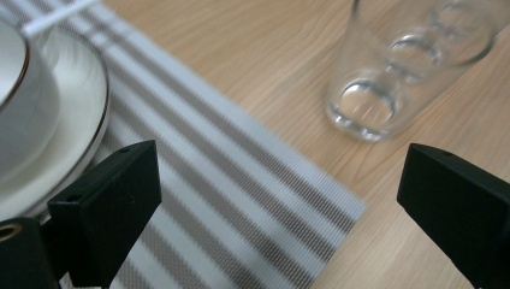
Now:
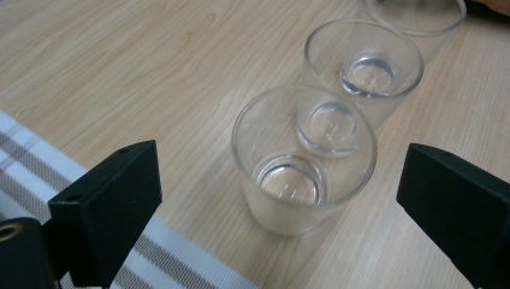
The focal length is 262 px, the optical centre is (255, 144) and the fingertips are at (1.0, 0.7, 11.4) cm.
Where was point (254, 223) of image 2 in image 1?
[329, 126]
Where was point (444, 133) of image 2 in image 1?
out of view
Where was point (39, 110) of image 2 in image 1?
[135, 6]
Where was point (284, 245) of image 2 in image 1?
[358, 148]
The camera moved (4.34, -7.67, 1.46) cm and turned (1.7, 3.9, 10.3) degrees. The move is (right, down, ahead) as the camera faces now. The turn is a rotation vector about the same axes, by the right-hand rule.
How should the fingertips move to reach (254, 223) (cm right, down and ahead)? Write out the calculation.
Match in image 1: (329, 126)
Lens distortion: small
With the camera's turn undone = (329, 126) rotated by (-1.7, -3.9, -10.3) degrees = (306, 123)
Disparity in y = 123 - 223 = -100 px
Pixels from centre = 123 - 144 = -21 px
Depth = (focal length · move down - pixels from centre · move ahead) / disparity = (262 · (-7.67) - (-21) · 1.46) / (-100) = (-2009.54 - (-30.66)) / (-100) = -1978.88 / (-100) = 19.8 cm
Right of the camera = (x - centre x) · depth / focal length = (254 - 255) · 19.8 / 262 = -0.1 cm
Down from the camera = (y - centre y) · depth / focal length = (223 - 144) · 19.8 / 262 = 6.0 cm
From the fingertips = (right, down, depth) - fingertips = (-0.1, 6.0, 19.8) - (1.0, 0.7, 11.4) = (-1.1, 5.3, 8.4) cm
Is that point where the fingertips would close? no
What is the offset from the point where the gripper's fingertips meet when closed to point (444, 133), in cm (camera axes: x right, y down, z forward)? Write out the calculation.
Match in image 1: out of view, so can't triangulate
Depth by eye ≈ 23.2 cm
Right of the camera ≈ 17.0 cm
Down from the camera ≈ -1.1 cm
From the fingertips = (right, down, depth) - fingertips = (17.0, -1.1, 23.2) - (1.0, 0.7, 11.4) = (16.0, -1.8, 11.8) cm
Is that point where the fingertips would close? no
